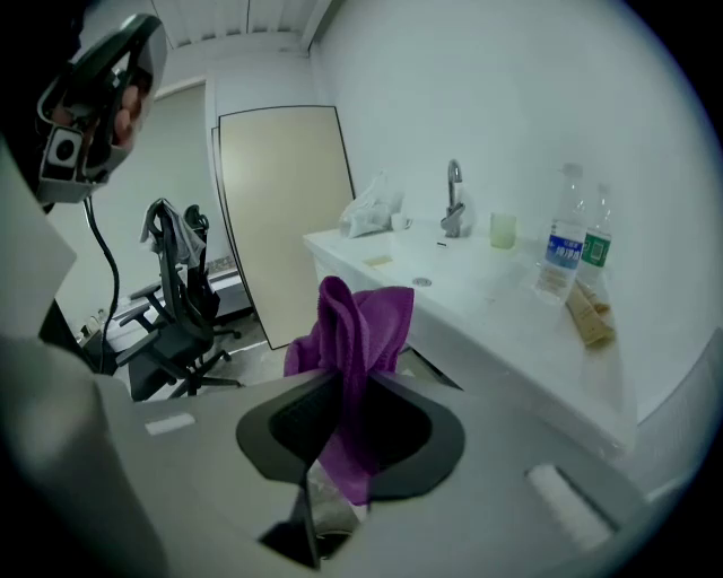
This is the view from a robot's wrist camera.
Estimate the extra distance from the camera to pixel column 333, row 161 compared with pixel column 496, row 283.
Close to 72.0 centimetres.

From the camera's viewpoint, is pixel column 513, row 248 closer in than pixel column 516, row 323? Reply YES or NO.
NO

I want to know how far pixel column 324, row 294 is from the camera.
10.2 centimetres from the camera.

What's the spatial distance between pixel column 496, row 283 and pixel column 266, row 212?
About 123.9 centimetres.

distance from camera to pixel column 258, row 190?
Somewhere near 93.5 centimetres.

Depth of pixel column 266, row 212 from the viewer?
It's 99.0 centimetres away.

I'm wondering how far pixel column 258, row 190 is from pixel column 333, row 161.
About 57.3 centimetres apart.

